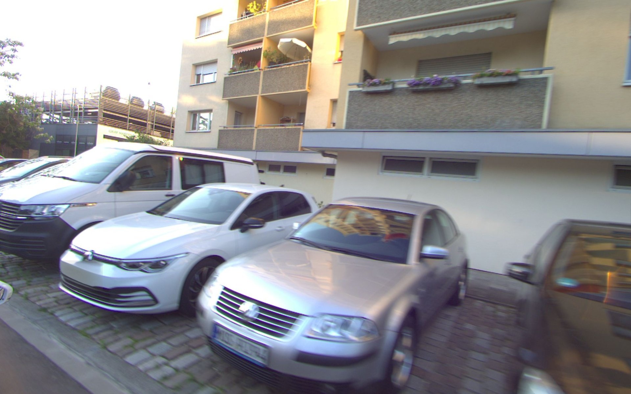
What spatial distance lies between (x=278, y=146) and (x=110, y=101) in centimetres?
3013

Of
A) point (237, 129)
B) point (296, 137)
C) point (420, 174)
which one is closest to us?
point (420, 174)

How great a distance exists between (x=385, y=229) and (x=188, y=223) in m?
2.92

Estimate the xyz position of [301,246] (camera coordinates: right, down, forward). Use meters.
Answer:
(-0.16, 0.41, 3.36)

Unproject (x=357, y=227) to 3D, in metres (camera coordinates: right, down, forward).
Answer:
(0.57, 0.29, 4.56)

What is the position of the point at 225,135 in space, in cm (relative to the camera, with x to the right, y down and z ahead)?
(-486, -364, 1733)

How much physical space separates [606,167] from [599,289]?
15.3ft

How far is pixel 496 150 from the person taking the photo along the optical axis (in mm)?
6584

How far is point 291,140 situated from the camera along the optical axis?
1475 centimetres

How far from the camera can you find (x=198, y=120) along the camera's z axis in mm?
19836

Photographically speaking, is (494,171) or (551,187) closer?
(551,187)

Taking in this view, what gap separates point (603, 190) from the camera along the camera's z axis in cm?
634

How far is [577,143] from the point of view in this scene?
5933mm

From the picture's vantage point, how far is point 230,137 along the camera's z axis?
17.1 metres

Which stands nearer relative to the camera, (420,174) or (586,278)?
(586,278)

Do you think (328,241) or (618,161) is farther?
(618,161)

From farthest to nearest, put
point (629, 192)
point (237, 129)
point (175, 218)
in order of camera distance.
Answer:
1. point (237, 129)
2. point (629, 192)
3. point (175, 218)

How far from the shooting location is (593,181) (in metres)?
6.40

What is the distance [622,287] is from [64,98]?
165ft

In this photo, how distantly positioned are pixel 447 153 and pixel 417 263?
490 centimetres

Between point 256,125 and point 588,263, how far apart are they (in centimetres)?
1467

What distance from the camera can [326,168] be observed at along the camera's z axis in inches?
562

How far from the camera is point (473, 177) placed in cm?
753
